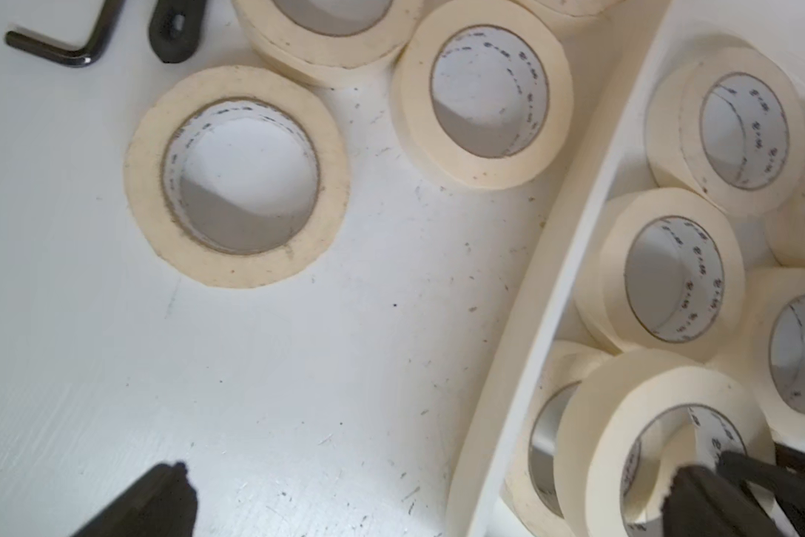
the roll at pixel <480, 92> distance along gripper axis (centimetres):
28.3
the roll at pixel <480, 92> left-right offset (centimetres):
right 3.5
